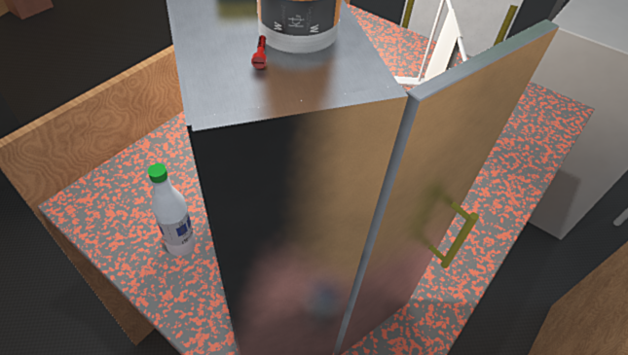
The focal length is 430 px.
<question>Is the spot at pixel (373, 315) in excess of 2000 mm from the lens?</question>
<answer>no</answer>
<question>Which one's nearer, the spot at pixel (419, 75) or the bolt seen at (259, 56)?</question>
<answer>the bolt seen at (259, 56)</answer>
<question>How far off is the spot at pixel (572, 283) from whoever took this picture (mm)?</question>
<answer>~1867 mm</answer>
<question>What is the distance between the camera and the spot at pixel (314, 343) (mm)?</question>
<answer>~676 mm</answer>
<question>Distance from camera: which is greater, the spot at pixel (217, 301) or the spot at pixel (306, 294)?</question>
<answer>the spot at pixel (217, 301)</answer>
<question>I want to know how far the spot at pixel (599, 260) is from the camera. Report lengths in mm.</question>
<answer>~1949 mm</answer>
